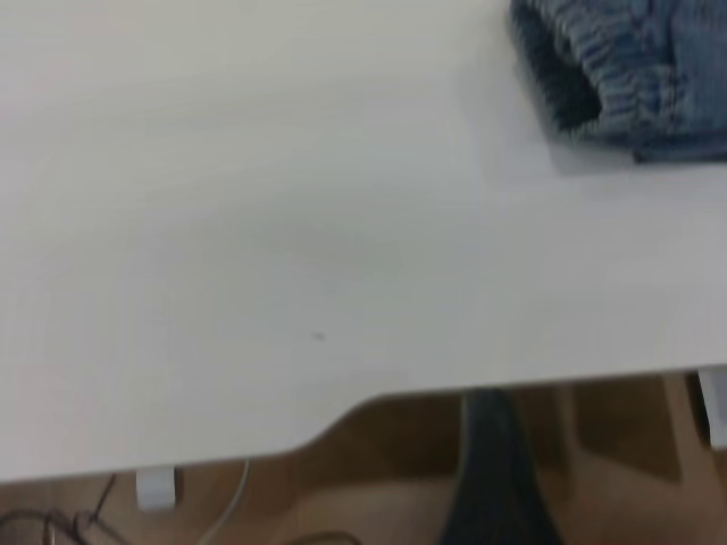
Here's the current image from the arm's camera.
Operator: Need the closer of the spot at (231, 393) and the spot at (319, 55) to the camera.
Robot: spot at (231, 393)
